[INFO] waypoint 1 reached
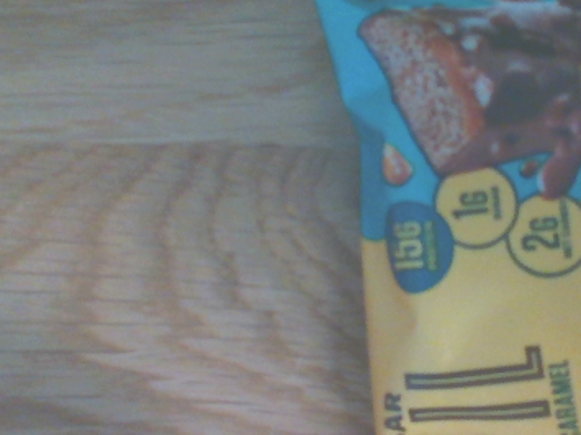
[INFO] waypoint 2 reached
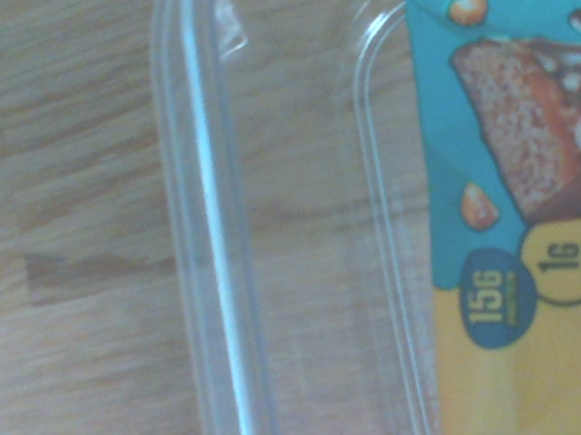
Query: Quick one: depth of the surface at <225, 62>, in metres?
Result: 0.254
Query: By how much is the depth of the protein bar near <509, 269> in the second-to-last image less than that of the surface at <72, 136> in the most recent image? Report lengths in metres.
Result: 0.114
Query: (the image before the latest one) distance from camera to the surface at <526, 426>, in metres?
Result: 0.146
